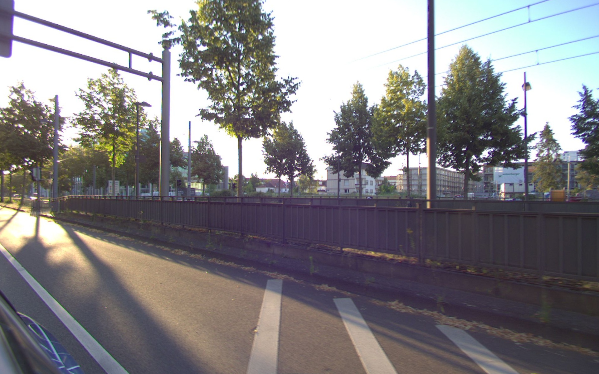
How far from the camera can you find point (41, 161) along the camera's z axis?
2876 cm

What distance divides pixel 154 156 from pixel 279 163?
17.9 m

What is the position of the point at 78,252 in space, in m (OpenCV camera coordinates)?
(-5.60, 1.67, 8.07)

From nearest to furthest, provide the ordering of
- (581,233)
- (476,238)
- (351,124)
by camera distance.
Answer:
(581,233) < (476,238) < (351,124)

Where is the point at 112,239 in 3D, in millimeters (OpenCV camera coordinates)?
(-5978, 1711, 10202)

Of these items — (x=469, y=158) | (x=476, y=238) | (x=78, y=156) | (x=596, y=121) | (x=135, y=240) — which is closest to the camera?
(x=476, y=238)

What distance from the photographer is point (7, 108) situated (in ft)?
91.8

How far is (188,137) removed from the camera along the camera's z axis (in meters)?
32.0

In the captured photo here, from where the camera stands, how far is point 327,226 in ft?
19.1

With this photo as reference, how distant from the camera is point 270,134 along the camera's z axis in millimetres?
7842

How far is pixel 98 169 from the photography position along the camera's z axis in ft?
164

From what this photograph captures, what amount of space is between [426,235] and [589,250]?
174 centimetres

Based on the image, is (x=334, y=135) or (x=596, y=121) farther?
(x=334, y=135)

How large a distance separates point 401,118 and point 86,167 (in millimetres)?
58631

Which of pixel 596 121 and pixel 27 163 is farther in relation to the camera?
pixel 27 163

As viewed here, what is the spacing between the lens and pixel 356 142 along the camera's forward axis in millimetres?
30655

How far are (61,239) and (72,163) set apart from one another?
5439 centimetres

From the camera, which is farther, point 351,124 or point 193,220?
point 351,124

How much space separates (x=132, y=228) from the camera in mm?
11439

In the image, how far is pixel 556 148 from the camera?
76.0 metres

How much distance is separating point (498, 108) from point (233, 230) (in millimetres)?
22964

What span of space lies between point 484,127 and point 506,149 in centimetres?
226

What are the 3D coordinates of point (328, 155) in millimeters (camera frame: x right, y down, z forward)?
(3629, -3228, 33345)
